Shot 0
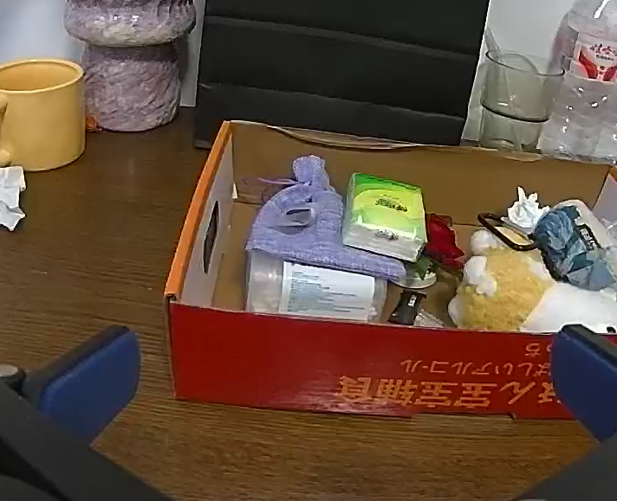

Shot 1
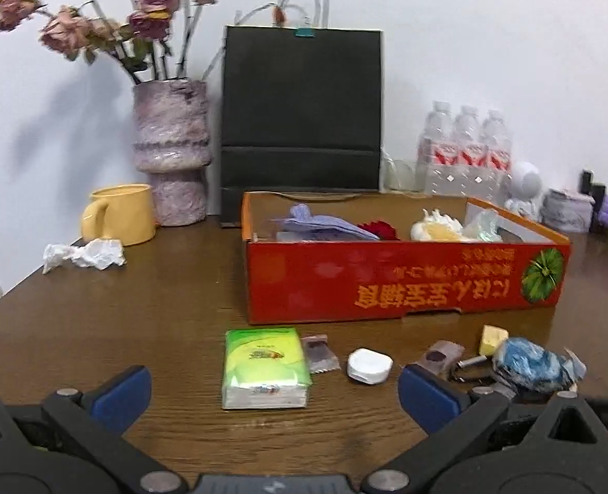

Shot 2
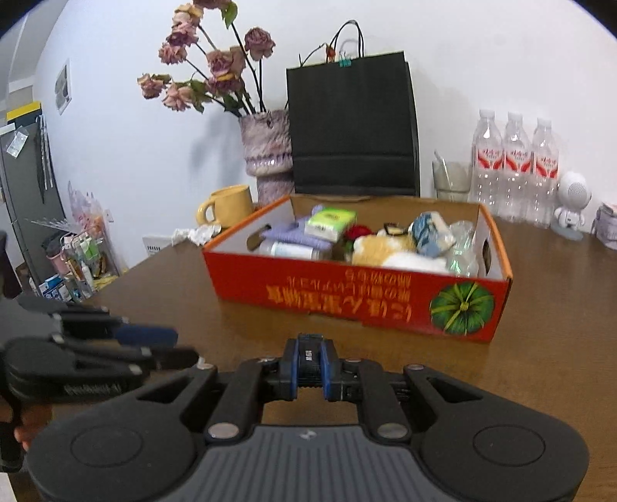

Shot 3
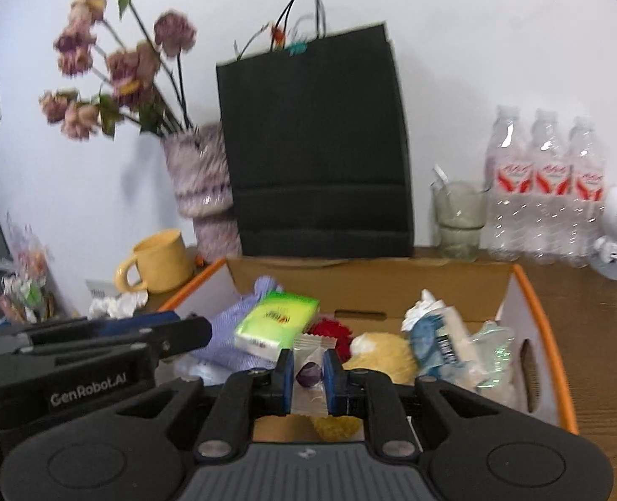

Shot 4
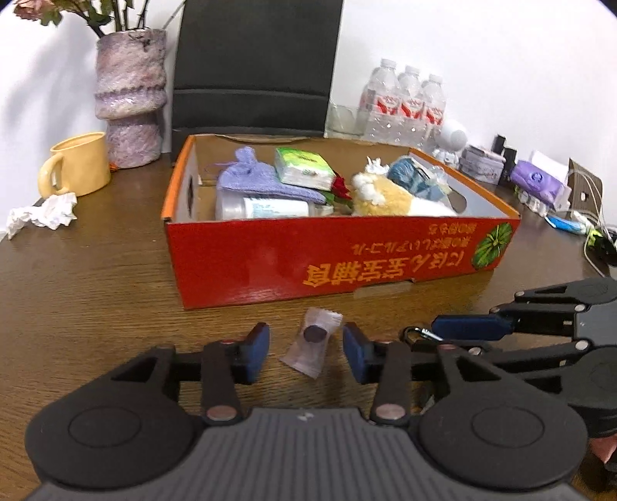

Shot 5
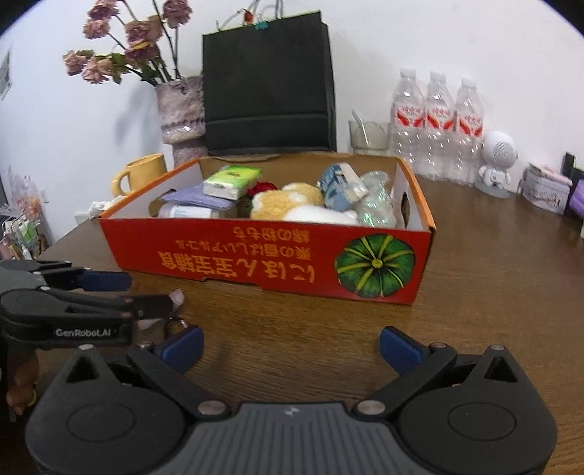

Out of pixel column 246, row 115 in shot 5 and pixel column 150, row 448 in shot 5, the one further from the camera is pixel column 246, row 115 in shot 5.
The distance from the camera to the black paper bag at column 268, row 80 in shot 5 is 407 millimetres.
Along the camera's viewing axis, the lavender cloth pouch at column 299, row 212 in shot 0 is 422 millimetres out.
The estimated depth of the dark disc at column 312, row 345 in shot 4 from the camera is 178 millimetres.
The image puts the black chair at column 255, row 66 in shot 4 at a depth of 366 millimetres.
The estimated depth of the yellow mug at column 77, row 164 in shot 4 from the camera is 285 millimetres.
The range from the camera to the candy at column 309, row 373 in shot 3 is 122 millimetres.
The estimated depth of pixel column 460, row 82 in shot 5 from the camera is 378 millimetres.
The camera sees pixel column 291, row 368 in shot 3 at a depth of 111 millimetres.
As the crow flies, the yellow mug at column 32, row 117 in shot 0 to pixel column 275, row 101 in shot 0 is 221 millimetres.
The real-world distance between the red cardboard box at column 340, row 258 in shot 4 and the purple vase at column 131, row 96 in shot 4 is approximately 404 millimetres.
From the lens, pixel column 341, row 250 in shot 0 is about 390 millimetres away.
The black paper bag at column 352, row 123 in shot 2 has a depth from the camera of 477 millimetres.
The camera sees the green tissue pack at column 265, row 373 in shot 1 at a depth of 217 millimetres.
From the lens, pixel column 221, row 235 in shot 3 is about 521 millimetres away.
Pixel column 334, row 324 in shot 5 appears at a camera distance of 200 millimetres.
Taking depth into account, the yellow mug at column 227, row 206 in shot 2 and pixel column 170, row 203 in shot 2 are 582 millimetres apart.
